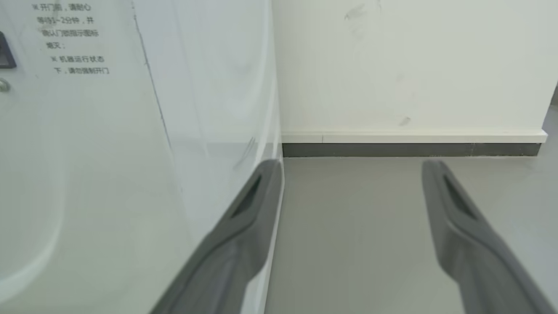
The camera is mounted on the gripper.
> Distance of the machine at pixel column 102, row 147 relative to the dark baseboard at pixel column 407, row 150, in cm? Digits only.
79.6
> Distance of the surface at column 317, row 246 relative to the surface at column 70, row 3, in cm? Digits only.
60.8
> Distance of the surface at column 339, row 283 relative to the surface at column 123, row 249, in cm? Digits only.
43.3
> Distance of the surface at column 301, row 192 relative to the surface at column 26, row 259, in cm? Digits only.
57.6
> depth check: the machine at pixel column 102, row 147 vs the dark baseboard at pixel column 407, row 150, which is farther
dark baseboard
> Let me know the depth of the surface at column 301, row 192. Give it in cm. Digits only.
85.8
